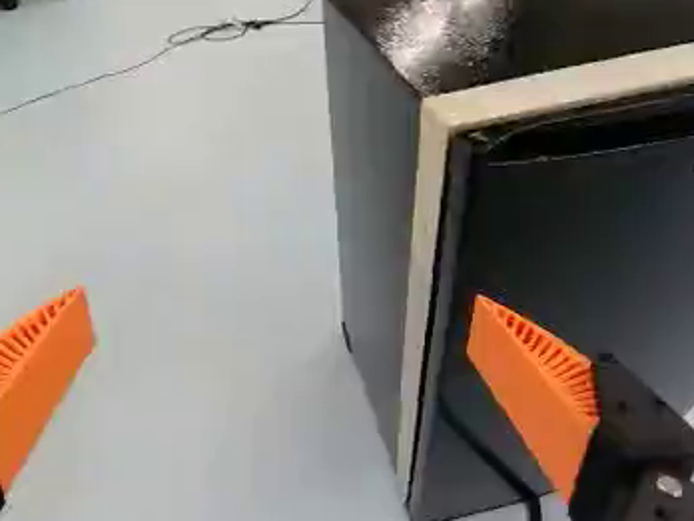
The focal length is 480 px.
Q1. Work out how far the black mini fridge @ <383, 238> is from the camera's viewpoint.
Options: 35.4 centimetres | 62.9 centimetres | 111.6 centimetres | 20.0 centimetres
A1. 62.9 centimetres

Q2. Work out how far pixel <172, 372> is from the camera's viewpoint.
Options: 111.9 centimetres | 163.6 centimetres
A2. 111.9 centimetres

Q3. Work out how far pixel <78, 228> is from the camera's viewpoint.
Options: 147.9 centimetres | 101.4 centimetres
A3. 147.9 centimetres

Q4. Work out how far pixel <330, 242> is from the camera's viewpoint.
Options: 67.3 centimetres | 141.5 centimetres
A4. 141.5 centimetres

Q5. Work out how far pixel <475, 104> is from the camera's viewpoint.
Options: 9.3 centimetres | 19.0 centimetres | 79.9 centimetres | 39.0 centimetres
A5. 39.0 centimetres

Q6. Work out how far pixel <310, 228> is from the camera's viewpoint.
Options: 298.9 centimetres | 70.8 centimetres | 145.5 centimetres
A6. 145.5 centimetres

